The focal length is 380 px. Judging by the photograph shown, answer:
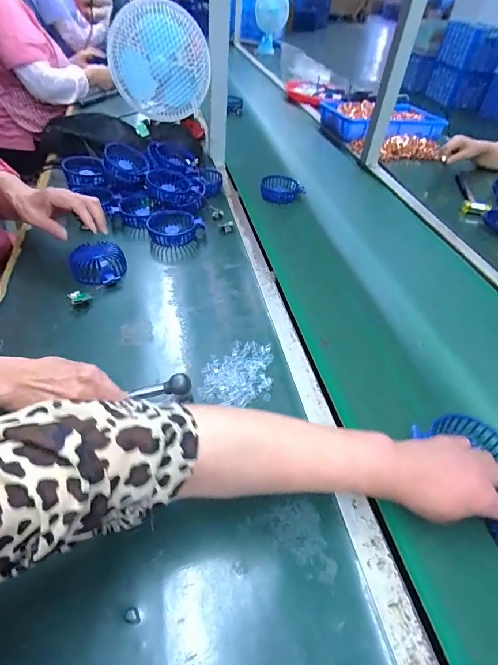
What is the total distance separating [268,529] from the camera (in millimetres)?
369

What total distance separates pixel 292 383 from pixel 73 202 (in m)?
0.42

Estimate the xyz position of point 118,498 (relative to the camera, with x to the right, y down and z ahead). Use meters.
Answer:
(-0.088, 0.112, 0.255)

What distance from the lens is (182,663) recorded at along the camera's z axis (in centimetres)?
29.9

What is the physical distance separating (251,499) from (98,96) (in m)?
1.32

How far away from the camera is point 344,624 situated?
1.051ft

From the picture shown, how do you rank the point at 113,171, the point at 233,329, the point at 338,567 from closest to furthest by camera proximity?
the point at 338,567, the point at 233,329, the point at 113,171

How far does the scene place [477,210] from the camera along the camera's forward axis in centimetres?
86.2

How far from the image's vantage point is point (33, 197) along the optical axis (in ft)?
1.90

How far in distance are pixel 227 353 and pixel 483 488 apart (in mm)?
320

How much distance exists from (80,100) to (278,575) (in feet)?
4.46

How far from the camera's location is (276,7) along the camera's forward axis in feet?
6.34

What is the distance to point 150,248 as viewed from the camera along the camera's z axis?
685 millimetres

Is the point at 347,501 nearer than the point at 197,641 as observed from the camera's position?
No

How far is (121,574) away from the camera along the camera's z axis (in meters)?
0.34

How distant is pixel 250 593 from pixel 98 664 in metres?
0.13

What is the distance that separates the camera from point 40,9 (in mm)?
1453

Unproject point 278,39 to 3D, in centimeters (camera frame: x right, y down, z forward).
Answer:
(16.3, -164.3, 212.0)

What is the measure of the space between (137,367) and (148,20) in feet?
2.28

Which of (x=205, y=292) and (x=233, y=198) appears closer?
(x=205, y=292)

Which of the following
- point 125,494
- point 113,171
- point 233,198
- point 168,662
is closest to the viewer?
point 125,494

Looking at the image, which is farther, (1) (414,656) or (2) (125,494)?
(1) (414,656)

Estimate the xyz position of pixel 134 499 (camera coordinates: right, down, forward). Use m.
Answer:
(-0.080, 0.116, 0.262)
